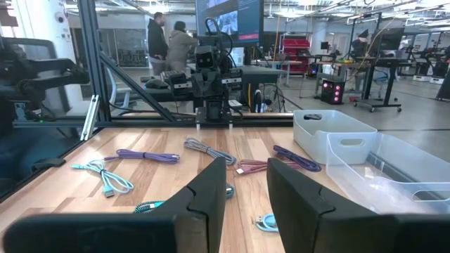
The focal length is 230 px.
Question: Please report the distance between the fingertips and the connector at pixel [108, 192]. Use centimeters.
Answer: 38.4

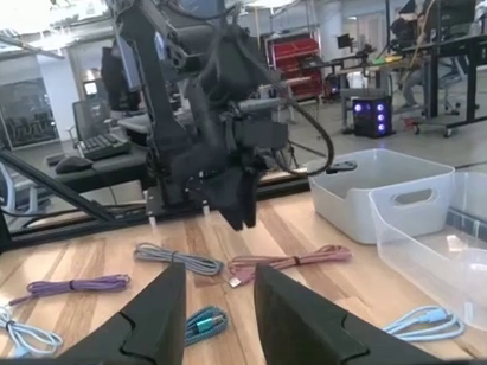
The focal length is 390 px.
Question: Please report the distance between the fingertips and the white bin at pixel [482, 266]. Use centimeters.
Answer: 31.5

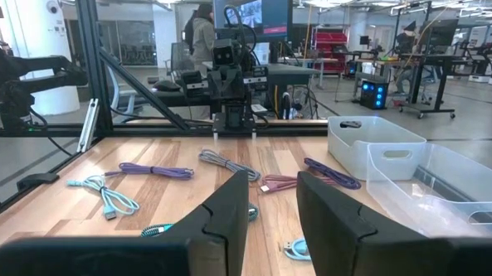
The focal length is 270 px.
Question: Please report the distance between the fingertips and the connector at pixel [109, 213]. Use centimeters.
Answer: 38.5

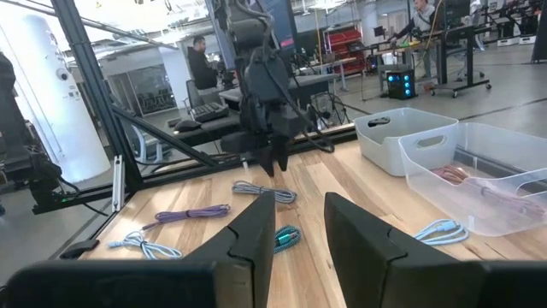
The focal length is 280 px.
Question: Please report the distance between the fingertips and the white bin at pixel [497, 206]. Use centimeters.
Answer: 32.7

